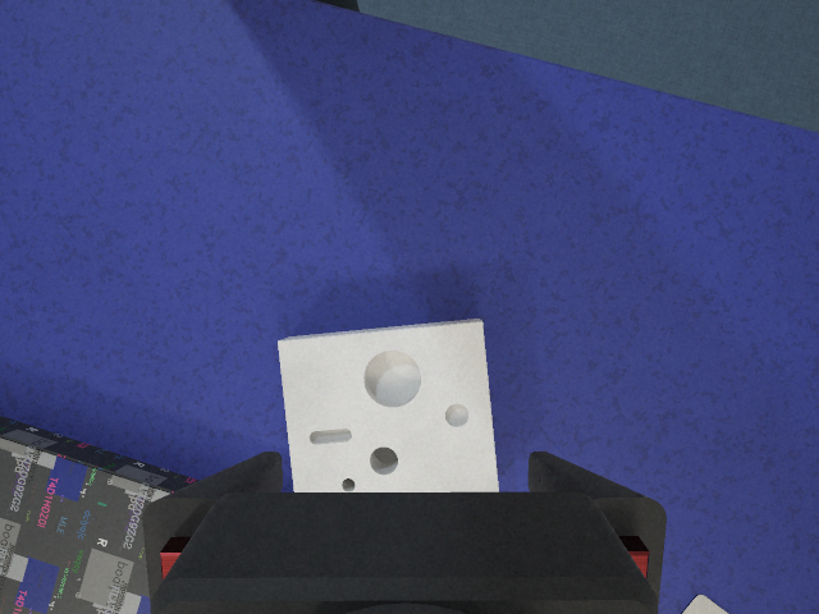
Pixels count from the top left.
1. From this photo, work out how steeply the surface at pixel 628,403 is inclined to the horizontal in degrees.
0
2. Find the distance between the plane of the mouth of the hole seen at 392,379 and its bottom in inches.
0.3
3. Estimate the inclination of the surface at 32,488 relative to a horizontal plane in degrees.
0
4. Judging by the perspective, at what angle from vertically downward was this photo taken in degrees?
4
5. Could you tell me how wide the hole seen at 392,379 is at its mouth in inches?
1.0
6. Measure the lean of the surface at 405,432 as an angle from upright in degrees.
90
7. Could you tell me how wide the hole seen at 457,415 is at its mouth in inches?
0.4
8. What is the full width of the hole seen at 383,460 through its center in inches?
0.5
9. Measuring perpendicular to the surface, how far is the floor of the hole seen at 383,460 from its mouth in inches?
0.6
